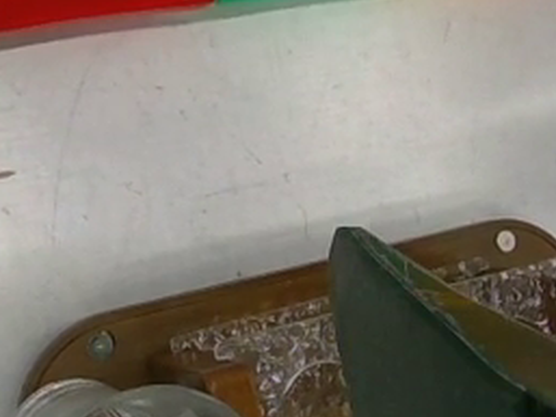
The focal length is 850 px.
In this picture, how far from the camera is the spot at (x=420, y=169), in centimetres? Roughly 48.1 centimetres.
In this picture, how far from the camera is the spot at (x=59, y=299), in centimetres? Roughly 39.2 centimetres.
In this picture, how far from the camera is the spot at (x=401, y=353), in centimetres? Roughly 11.0 centimetres.
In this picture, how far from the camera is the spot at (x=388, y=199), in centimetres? Roughly 47.1 centimetres.
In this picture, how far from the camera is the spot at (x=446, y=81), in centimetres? Roughly 49.4 centimetres.
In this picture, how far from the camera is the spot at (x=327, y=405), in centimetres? Roughly 34.1 centimetres.
